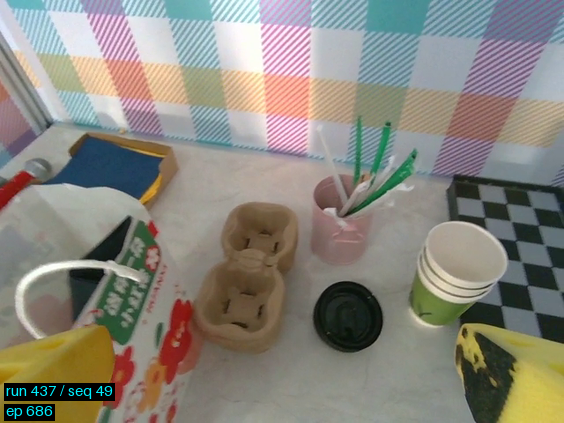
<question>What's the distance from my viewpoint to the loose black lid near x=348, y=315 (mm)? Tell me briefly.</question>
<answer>472mm, roughly.</answer>
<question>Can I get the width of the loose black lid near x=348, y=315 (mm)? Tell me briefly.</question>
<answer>Somewhere near 89mm.</answer>
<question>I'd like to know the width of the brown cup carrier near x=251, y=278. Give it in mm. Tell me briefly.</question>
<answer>Close to 98mm.</answer>
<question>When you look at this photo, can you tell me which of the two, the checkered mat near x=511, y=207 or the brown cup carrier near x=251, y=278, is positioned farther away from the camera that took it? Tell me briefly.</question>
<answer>The checkered mat is further away.</answer>
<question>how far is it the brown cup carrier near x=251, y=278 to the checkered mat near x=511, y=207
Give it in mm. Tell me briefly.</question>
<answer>Around 451mm.</answer>
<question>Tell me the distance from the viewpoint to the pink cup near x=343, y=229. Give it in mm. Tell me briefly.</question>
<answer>About 486mm.</answer>
